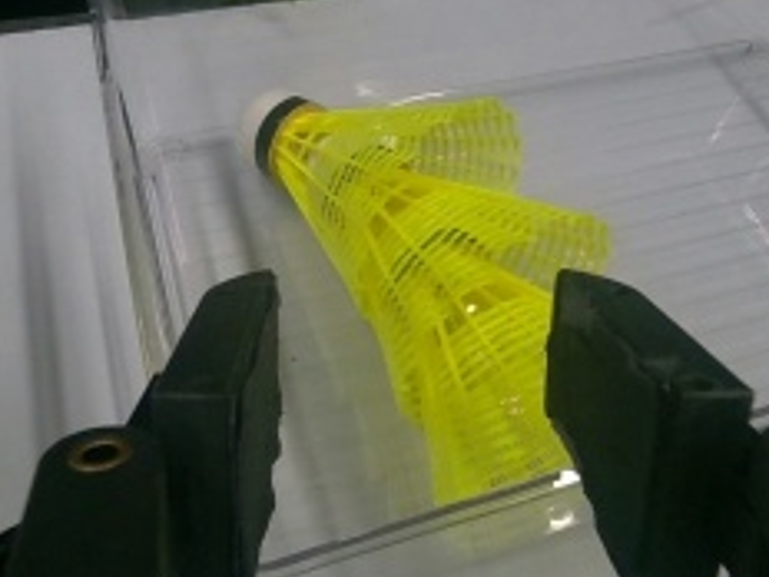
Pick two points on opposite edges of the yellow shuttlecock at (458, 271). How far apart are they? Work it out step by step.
Actual size ~ 5.5 cm
Opposite edges: (365, 319), (576, 213)
Apparent size = sqrt((576 - 365)**2 + (319 - 213)**2) = 236 px
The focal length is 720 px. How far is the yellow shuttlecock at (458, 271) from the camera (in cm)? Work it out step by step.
Distance = focal length * actual size / apparent size = 720 * 5.5 / 236 = 16.8 cm
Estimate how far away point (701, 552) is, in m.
0.07
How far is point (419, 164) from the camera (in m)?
0.18
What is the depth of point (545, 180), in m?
0.24
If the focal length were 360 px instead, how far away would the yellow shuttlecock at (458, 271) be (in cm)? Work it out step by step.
Distance = focal length * actual size / apparent size = 360 * 5.5 / 236 = 8.4 cm
